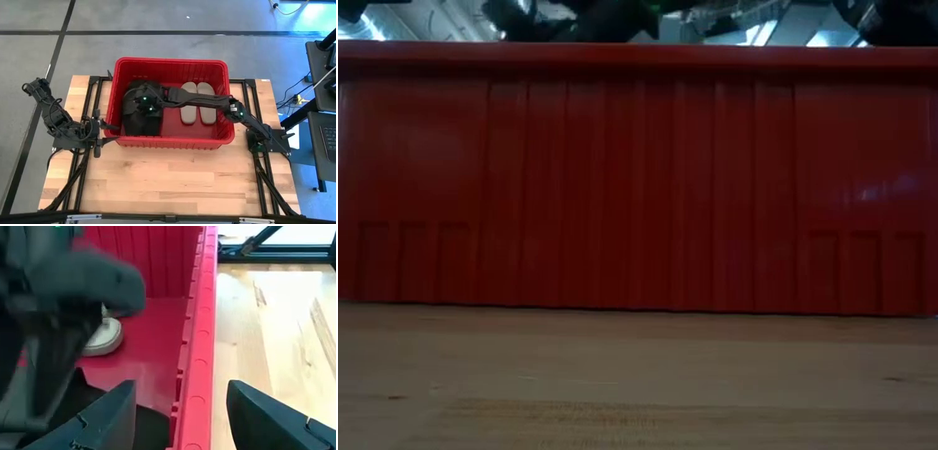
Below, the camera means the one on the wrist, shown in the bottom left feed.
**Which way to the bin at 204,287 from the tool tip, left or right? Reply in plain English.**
With respect to the fingers, the bin at 204,287 is located on the right.

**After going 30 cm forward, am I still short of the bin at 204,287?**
No

